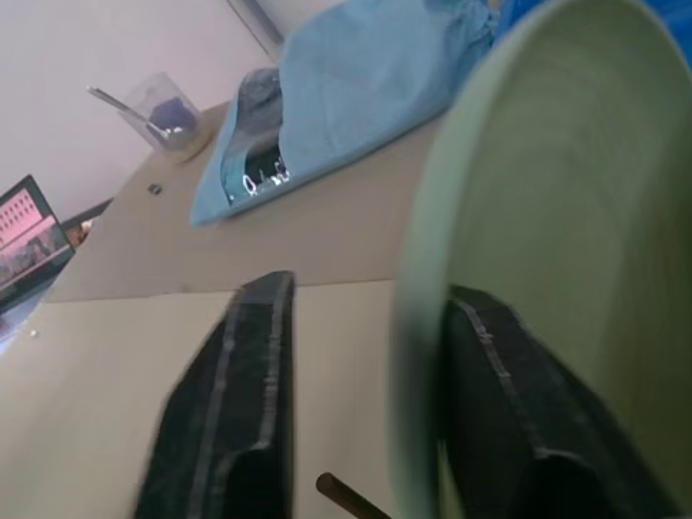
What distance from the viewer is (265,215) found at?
556mm

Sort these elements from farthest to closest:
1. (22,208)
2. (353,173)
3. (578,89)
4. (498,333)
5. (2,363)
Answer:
(22,208) > (2,363) > (353,173) > (578,89) > (498,333)

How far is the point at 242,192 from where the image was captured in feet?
1.819

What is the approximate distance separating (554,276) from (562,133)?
0.037m

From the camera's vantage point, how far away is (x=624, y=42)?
0.150 m

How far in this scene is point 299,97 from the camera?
0.562 metres

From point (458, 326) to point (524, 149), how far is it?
72mm

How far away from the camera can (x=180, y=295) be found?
1.792ft

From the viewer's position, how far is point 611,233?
6.47 inches

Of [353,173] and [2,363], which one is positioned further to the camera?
[2,363]

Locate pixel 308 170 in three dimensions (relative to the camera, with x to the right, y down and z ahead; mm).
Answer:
(-35, -82, 523)

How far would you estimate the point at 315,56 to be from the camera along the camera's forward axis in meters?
0.586

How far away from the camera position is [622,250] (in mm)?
168

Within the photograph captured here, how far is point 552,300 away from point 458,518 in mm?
76

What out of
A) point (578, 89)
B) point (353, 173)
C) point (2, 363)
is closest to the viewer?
point (578, 89)

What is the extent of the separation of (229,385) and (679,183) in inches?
6.60

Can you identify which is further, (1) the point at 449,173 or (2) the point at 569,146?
(2) the point at 569,146

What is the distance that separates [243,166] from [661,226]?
1.437 ft

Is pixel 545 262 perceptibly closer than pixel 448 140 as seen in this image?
No

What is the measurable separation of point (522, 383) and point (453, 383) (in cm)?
1.5

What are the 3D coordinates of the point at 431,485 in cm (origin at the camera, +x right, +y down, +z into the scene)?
(1.2, 3.3, 8.4)

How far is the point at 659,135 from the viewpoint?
0.171 metres

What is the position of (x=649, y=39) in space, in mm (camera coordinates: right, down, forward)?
(83, -60, 155)
